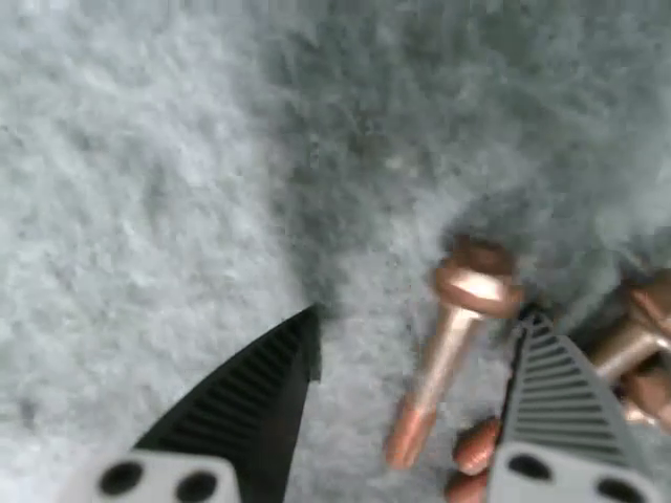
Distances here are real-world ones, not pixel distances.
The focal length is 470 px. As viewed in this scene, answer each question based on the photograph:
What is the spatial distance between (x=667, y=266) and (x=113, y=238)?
0.420ft

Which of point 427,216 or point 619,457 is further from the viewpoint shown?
point 427,216

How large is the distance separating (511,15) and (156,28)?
0.07 m

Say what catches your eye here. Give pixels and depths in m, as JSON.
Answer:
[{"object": "bolts", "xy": [446, 351], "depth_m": 0.115}]

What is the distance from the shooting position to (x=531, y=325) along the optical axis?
109mm

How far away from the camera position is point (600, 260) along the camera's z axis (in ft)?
0.34

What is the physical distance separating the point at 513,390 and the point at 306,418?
66mm

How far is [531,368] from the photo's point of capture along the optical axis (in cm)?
9.7

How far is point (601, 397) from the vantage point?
8.8 centimetres

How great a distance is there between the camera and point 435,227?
0.345ft

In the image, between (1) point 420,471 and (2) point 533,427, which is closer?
(2) point 533,427

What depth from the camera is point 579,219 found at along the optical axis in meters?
0.10

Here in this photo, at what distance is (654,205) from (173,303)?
0.373 ft

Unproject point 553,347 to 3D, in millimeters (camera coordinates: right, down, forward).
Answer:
(46, 21, 101)

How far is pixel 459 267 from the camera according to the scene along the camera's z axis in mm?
103

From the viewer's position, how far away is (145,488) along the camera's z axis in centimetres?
7.1

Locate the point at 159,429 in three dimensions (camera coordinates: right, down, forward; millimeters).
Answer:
(-32, 33, 87)

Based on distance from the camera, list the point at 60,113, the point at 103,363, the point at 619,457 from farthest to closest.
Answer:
the point at 103,363
the point at 60,113
the point at 619,457
